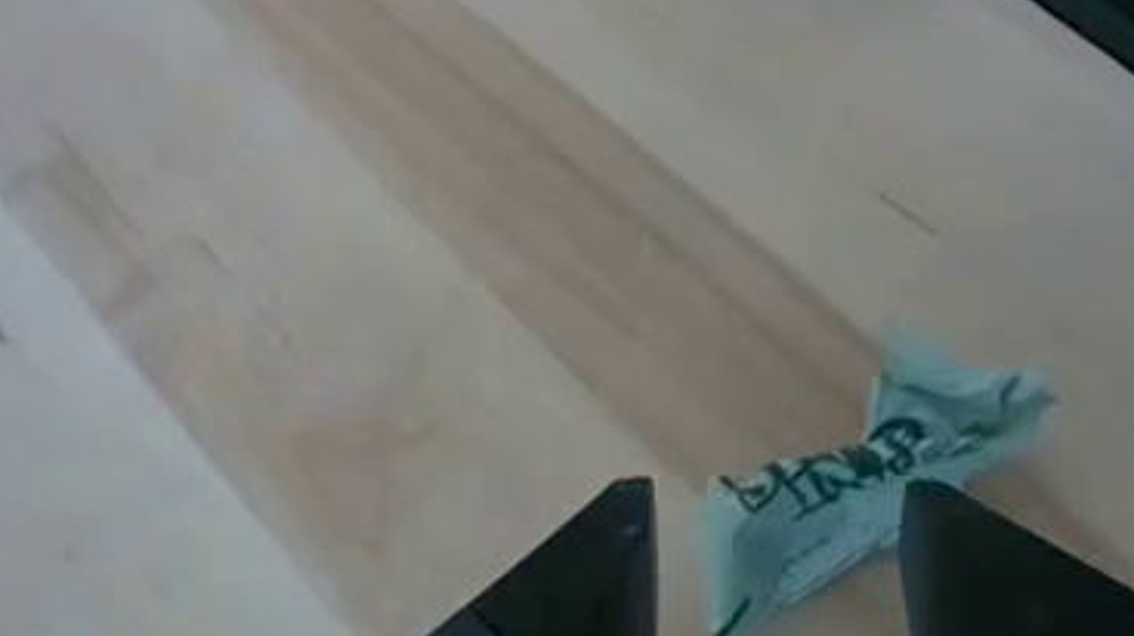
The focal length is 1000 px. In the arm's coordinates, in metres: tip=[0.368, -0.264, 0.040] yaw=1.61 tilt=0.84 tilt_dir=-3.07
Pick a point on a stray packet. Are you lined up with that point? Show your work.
Stray packet: pixel (795, 520)
Spot straight below the gripper: (780, 549)
Gap right in the image ≈ 0.001 m
Gap up in the image ≈ 0.004 m
Image right, in the arm's axes = (cos(yaw), sin(yaw)) = (cos(1.61), sin(1.61)) = (-0.039, 0.999)
Image up, in the arm's axes = (-sin(yaw), cos(yaw)) = (-0.999, -0.039)
Move = gap right × image right + gap up × image up = 0.001 × (-0.039, 0.999) + 0.004 × (-0.999, -0.039) = (-0.004, 0.001) m
New position = tip + move = (0.368, -0.264) + (-0.004, 0.001) = (0.364, -0.263) m
Length of the move = √((-0.004)² + 0.001²) = 0.004 m
Lined up (within 0.02 m)? 0.004 < 0.02, so yes
